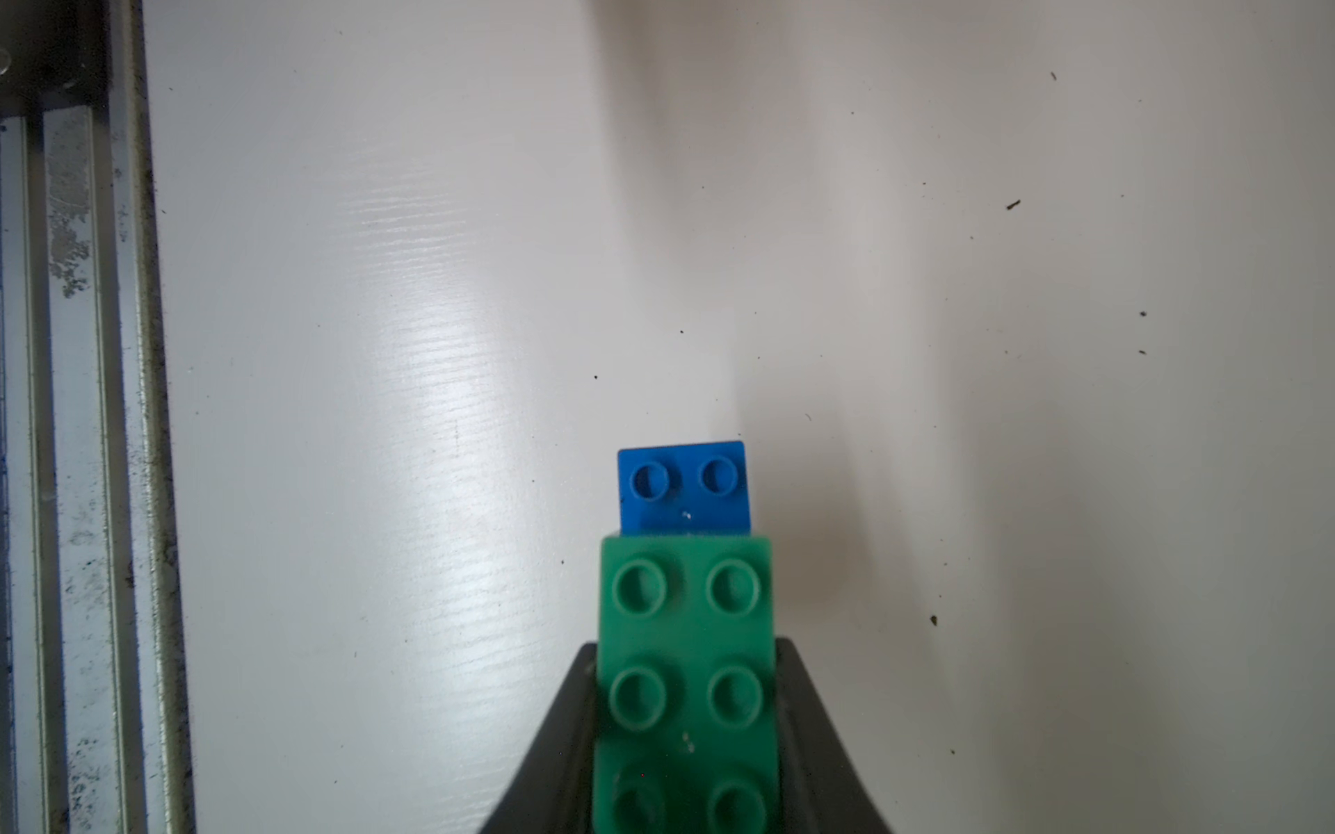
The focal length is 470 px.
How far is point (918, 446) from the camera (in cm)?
21.6
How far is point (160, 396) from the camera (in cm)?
21.0
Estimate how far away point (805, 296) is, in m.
0.22
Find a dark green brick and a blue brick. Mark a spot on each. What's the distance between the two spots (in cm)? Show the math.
Dark green brick: at (689, 693), depth ≈ 7.7 cm
Blue brick: at (683, 486), depth ≈ 9.6 cm
Difference across the image ≈ 2.9 cm
Depth difference = 9.6 - 7.7 = 1.9 cm
Straight-line distance = √(difference across the image² + depth difference²) = √(2.9² + 1.9²) = 3.5 cm
